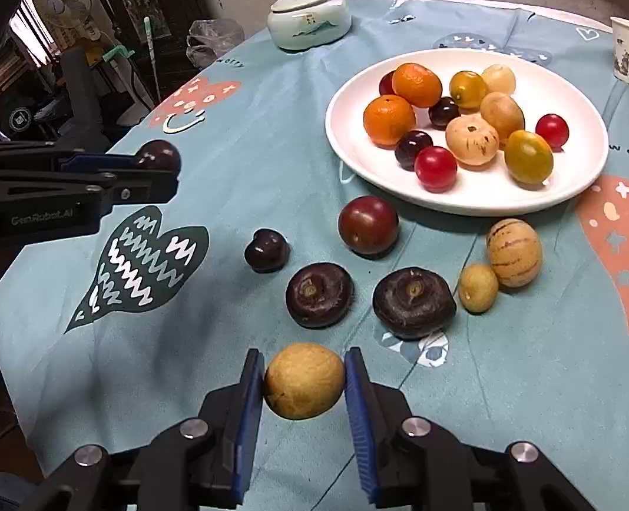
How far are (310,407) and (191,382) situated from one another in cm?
14.8

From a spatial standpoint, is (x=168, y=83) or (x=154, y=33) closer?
(x=154, y=33)

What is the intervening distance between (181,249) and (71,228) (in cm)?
18.5

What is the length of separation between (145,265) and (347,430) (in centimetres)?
22.7

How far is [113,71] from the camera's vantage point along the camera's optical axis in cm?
226.8

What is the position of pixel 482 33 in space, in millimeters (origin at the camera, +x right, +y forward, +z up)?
(252, 425, 333)

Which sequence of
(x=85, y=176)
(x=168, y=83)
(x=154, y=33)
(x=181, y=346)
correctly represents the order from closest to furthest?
(x=85, y=176) → (x=181, y=346) → (x=154, y=33) → (x=168, y=83)

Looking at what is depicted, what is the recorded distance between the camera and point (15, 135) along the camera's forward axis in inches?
112.52

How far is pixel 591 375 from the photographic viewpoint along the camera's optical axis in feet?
0.517

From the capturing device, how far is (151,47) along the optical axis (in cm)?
141.9

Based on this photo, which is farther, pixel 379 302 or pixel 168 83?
pixel 168 83

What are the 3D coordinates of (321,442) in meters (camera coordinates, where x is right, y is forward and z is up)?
(0.004, 0.180, -0.102)

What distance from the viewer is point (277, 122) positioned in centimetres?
38.4

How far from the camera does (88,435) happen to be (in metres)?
0.208

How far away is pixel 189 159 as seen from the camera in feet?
1.271

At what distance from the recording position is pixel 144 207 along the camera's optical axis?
0.359 m

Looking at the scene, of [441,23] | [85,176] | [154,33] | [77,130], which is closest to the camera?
[85,176]

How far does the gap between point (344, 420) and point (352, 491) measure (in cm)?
4.1

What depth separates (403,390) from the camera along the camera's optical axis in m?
0.189

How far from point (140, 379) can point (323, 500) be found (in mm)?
155

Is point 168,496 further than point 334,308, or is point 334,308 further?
point 334,308

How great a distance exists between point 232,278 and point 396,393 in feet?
0.629

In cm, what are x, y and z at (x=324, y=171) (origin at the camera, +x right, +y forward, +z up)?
(0.9, 30.3, 7.1)
